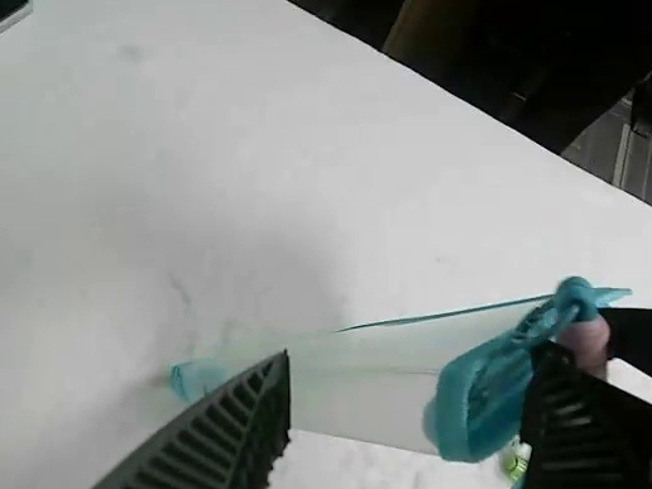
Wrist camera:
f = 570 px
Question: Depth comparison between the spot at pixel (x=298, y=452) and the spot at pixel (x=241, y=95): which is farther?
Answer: The spot at pixel (x=241, y=95), I'd say.

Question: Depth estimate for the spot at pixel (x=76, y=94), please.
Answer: 40.4 cm, roughly.

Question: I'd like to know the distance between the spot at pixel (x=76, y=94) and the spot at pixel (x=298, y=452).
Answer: It comes to 28.8 cm.

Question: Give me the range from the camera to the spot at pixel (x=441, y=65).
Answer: Approximately 135.7 cm.

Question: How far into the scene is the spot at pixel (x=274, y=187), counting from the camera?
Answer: It's 41.3 cm away.

